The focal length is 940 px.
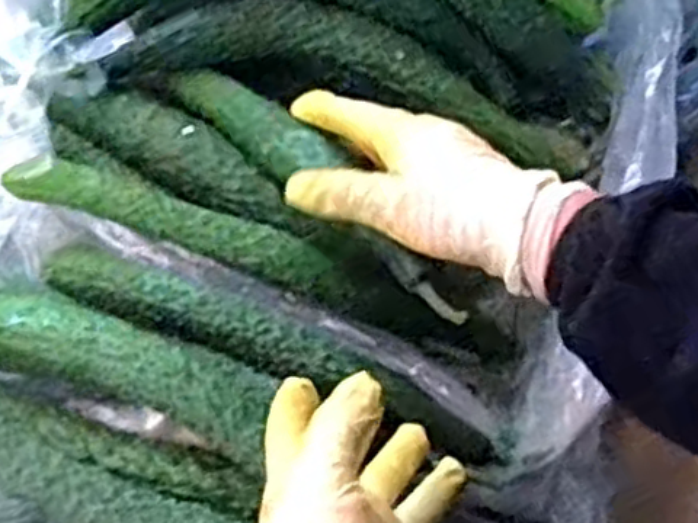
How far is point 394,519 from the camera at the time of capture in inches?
16.60

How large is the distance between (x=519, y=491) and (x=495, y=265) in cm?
15.3

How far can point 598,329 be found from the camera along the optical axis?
0.42 m

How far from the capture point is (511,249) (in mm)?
445

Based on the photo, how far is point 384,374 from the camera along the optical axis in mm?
511

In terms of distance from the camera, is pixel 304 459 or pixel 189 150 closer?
pixel 304 459

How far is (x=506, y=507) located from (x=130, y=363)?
0.732ft

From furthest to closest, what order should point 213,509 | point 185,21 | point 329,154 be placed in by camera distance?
1. point 185,21
2. point 329,154
3. point 213,509

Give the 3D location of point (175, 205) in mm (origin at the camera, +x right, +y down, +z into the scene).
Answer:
(-98, -32, 533)

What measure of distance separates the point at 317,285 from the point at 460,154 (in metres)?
0.12

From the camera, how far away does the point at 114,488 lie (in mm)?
464

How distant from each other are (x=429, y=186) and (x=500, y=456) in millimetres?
157

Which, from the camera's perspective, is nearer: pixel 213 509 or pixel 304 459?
pixel 304 459

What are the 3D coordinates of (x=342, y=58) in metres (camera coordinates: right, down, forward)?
(-0.004, -0.128, 0.595)

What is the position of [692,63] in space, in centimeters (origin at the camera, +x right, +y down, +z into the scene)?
(25.5, -14.7, 70.6)

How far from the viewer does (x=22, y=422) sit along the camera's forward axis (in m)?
0.50

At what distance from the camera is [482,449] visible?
510 millimetres

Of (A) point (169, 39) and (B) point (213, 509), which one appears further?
(A) point (169, 39)

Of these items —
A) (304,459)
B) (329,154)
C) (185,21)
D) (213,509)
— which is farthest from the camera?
(185,21)

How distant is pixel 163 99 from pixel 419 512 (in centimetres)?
30.9

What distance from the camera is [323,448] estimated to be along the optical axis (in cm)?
36.8

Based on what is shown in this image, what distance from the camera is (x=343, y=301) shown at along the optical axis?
1.765ft

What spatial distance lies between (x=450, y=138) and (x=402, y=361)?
0.13 metres
